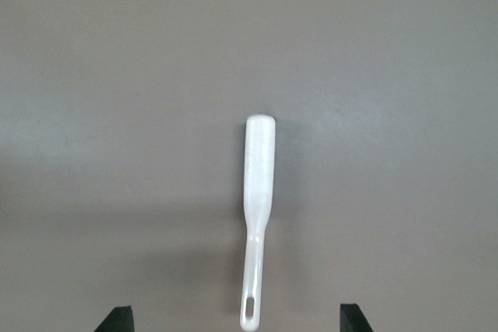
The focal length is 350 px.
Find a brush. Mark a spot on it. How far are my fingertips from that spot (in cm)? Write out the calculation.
Where the fingertips would meet: pixel (237, 310), depth ≈ 16.4 cm
Brush: pixel (256, 222), depth ≈ 46.9 cm
Ahead = object depth − fingertip depth = 46.9 − 16.4 = 30.5 cm
Right of the fingertips ≈ 0.6 cm
Down from the fingertips ≈ -0.7 cm
Distance = √(ahead² + right² + down²) = √(30.5² + 0.6² + (-0.7)²) = 30.5 cm
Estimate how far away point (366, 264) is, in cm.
51.0
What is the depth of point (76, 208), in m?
0.528
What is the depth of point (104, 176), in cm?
52.2
